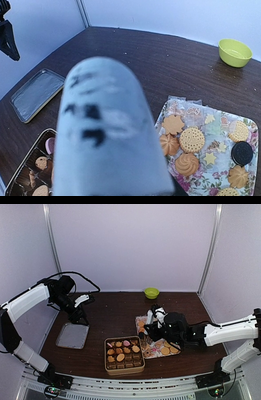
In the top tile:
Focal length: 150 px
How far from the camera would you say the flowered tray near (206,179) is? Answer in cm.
20.3
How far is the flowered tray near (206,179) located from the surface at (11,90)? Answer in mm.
688
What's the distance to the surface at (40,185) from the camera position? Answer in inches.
7.7
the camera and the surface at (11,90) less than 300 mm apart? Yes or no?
No
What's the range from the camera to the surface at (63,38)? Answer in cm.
67.3
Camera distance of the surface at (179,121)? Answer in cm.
27.3
